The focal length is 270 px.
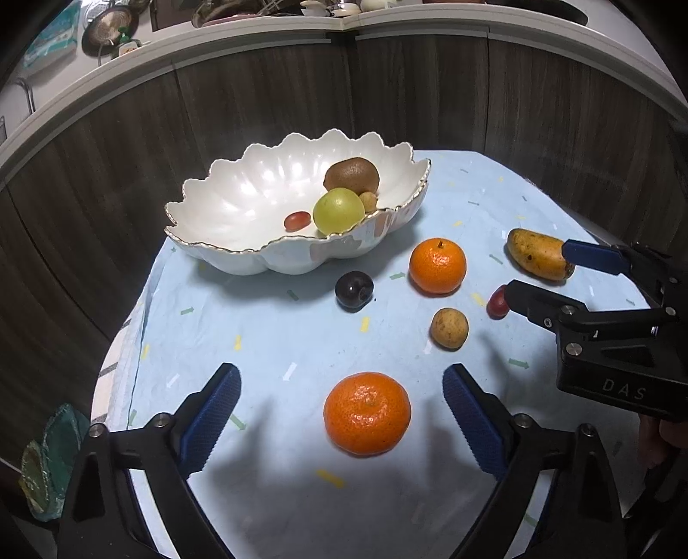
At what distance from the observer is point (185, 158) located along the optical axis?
16.02 inches

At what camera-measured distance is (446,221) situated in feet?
0.895

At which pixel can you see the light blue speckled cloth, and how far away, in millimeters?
(267, 344), 186 millimeters

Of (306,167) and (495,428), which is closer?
(495,428)

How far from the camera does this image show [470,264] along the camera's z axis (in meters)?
0.222

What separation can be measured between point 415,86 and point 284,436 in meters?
0.664

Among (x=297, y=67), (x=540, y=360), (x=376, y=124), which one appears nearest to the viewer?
(x=540, y=360)

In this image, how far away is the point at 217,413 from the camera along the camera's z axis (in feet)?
0.268

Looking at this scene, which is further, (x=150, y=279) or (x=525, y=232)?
(x=150, y=279)

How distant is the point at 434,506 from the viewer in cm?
9.9

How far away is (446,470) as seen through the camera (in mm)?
113

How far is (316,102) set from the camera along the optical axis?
53.5 centimetres

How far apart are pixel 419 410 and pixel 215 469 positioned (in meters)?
0.131

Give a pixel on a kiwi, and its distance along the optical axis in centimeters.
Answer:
(351, 174), 26.8 centimeters

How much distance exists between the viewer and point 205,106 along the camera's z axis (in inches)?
14.67

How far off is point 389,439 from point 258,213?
295 millimetres

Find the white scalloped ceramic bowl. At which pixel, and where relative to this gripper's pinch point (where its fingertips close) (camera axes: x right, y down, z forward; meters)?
(224, 207), offset (-0.150, -0.144, 0.174)

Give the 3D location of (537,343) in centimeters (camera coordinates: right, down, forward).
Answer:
(14.7, 3.9, 15.6)

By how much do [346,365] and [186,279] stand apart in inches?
7.61

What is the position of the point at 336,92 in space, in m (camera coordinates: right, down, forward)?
(-0.012, -0.529, 0.553)
